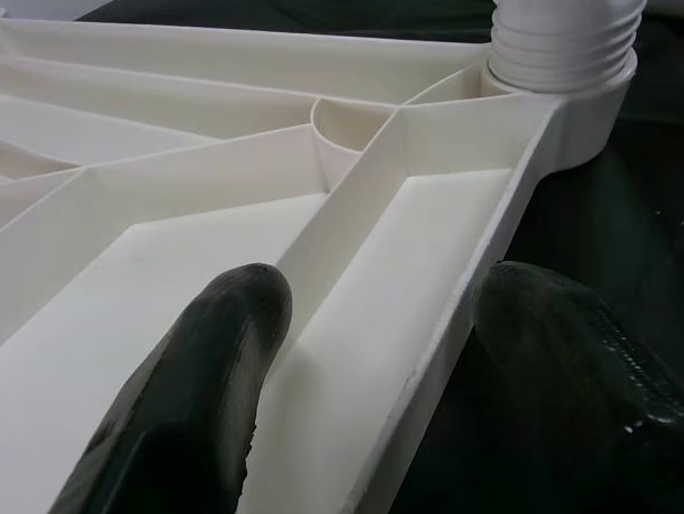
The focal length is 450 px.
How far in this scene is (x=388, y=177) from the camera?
16.9 centimetres

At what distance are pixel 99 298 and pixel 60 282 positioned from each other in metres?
0.02

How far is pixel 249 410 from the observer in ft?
0.25

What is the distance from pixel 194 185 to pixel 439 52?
116mm

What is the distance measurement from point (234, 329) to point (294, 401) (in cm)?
5.3

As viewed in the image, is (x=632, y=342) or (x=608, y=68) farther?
(x=608, y=68)

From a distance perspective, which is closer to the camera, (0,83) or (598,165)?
(598,165)

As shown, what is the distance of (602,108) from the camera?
0.534 feet

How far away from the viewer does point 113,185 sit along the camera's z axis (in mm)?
186

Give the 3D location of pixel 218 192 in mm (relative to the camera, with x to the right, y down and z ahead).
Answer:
(-51, -27, 187)

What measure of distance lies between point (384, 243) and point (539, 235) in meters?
0.06

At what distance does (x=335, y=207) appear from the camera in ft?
0.47

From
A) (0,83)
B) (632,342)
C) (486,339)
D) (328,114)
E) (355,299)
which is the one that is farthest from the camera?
(0,83)

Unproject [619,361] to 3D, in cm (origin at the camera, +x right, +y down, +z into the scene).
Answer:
(3.8, 1.4, 6.1)

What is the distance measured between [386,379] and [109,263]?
0.415ft

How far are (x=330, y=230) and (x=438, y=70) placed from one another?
0.321 ft

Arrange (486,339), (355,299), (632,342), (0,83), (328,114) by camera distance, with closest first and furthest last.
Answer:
1. (632,342)
2. (486,339)
3. (355,299)
4. (328,114)
5. (0,83)

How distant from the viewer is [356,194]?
15.3cm

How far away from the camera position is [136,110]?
0.837 ft

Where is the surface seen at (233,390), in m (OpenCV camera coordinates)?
(-0.016, 0.020, 0.066)

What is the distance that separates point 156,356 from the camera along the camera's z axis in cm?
6.5

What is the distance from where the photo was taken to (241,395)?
0.229 ft

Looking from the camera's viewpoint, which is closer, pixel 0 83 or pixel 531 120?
pixel 531 120
